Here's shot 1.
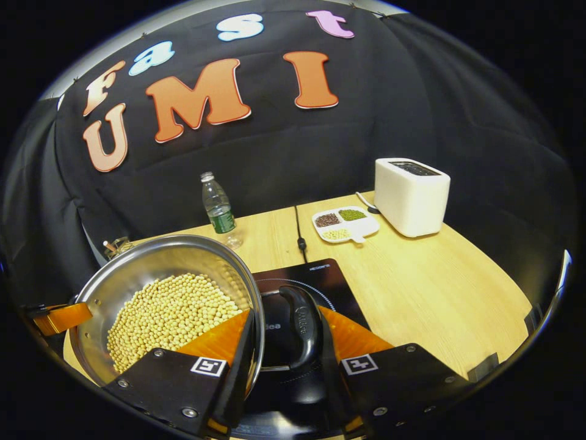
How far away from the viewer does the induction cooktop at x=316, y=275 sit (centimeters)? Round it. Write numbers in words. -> Thirty-five centimetres.
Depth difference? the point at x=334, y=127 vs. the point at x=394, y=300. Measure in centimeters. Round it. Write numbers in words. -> Thirty-one centimetres.
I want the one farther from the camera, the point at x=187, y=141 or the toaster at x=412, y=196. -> The point at x=187, y=141.
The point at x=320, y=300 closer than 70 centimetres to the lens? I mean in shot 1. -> Yes.
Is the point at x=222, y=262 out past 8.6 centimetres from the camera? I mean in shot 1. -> Yes.
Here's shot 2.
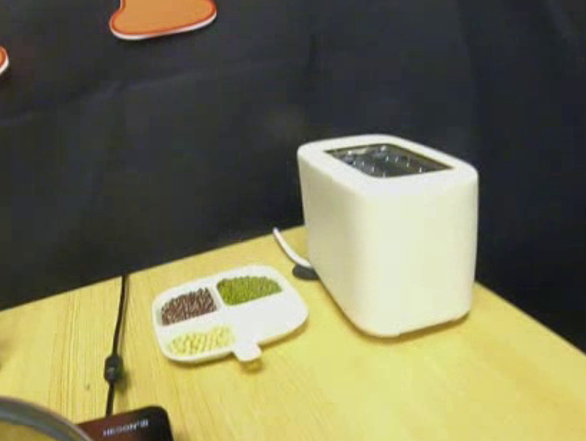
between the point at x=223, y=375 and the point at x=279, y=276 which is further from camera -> The point at x=279, y=276.
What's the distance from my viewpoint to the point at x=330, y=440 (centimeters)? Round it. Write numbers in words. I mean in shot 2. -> Thirty centimetres.
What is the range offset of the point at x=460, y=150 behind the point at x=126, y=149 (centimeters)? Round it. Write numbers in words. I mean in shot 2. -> Twenty-one centimetres.
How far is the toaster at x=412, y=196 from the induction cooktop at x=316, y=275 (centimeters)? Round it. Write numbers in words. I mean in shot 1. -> Twenty-six centimetres.
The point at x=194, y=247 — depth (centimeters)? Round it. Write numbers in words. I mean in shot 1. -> Twenty centimetres.
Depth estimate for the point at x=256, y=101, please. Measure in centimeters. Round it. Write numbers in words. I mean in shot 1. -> Fifty centimetres.
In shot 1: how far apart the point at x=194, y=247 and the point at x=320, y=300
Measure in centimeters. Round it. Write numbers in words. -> Twenty-one centimetres.
